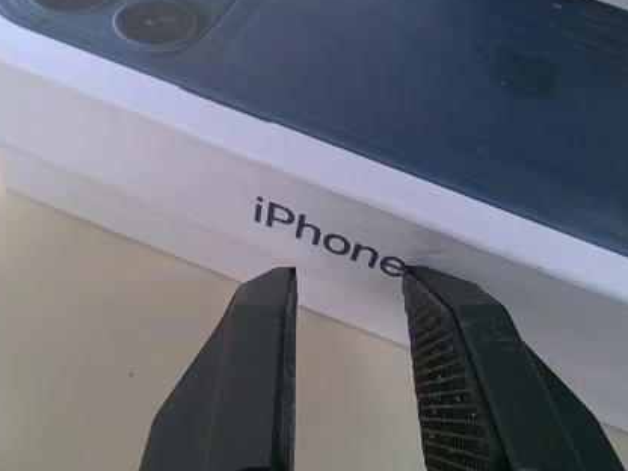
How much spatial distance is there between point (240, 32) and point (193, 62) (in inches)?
0.50

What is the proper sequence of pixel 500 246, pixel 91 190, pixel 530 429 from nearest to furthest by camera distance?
pixel 530 429 < pixel 500 246 < pixel 91 190

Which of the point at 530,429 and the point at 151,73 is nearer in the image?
the point at 530,429

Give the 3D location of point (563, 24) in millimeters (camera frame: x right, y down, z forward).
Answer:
(55, -47, 132)

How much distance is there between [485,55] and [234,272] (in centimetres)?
6.8

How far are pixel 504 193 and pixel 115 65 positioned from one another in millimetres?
68

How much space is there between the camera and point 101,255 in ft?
0.43

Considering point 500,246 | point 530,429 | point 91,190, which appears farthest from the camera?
point 91,190

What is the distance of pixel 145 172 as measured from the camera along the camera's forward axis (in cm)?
10.5

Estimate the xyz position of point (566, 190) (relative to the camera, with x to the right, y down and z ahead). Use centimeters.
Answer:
(4.2, -0.7, 9.9)

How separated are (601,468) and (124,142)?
0.08 meters

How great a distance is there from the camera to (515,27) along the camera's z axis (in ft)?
0.42

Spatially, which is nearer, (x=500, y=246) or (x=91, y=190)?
(x=500, y=246)

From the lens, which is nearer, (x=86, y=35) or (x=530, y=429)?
(x=530, y=429)

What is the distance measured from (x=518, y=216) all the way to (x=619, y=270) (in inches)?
0.65

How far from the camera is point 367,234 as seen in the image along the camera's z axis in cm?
9.8

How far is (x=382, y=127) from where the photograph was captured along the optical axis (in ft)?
0.33

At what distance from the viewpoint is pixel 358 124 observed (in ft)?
0.33

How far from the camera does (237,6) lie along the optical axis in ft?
0.37

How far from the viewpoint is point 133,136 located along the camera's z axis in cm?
9.8

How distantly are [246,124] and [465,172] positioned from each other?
36 millimetres

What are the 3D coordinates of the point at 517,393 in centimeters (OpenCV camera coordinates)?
(2.2, 1.7, 6.5)

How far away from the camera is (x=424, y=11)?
125 millimetres
